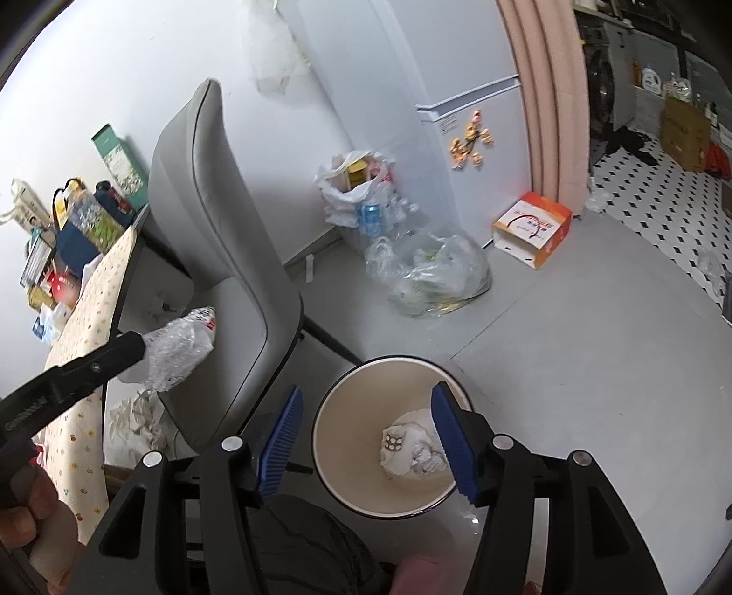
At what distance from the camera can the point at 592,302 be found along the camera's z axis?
0.726 meters

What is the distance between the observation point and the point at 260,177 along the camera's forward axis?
1.034m

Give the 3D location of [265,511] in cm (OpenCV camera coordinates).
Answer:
(-13.2, 27.5, 27.7)

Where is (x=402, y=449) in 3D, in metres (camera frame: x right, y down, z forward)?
(0.078, 0.320, 0.541)

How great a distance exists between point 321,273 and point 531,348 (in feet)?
3.014

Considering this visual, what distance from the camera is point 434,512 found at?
1.889 ft

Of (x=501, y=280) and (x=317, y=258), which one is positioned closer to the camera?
(x=501, y=280)

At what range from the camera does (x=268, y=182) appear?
3.479 ft

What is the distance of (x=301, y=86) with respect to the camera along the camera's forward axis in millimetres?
860

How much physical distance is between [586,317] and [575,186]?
48.7 centimetres

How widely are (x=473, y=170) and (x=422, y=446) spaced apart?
763 millimetres

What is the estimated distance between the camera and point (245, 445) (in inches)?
2.83

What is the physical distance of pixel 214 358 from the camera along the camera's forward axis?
0.560 meters

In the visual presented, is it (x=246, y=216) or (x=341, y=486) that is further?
(x=246, y=216)

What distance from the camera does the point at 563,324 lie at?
735 millimetres

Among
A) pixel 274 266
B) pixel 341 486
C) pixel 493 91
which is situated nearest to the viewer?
pixel 341 486

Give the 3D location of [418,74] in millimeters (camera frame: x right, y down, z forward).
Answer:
(123, -529, 516)

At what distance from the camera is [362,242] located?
105.7cm

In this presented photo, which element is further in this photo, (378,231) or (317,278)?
(317,278)

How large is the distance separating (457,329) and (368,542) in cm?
70.2

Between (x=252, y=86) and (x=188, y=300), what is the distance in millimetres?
957

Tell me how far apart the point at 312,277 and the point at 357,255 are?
228 millimetres

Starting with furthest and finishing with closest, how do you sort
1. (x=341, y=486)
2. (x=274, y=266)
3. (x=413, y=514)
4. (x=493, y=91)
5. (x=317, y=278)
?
(x=317, y=278) > (x=493, y=91) > (x=274, y=266) > (x=341, y=486) > (x=413, y=514)
